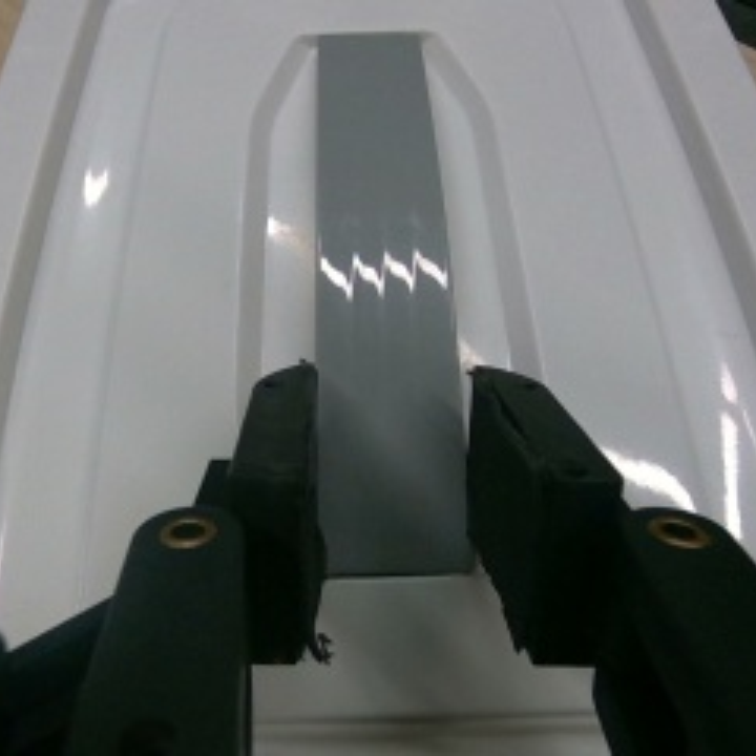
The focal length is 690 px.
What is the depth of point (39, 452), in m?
0.148
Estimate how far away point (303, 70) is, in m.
0.201
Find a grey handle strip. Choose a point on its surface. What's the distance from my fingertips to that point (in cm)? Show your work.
Where the fingertips would meet: pixel (389, 430), depth ≈ 11.2 cm
Grey handle strip: pixel (382, 237), depth ≈ 16.8 cm
Forward = object depth − fingertip depth = 16.8 − 11.2 = 5.6 cm
Right of the fingertips ≈ 0.3 cm
Down from the fingertips ≈ -4.3 cm
Distance = √(forward² + right² + down²) = √(5.6² + 0.3² + (-4.3)²) = 7.1 cm
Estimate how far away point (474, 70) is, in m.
0.200
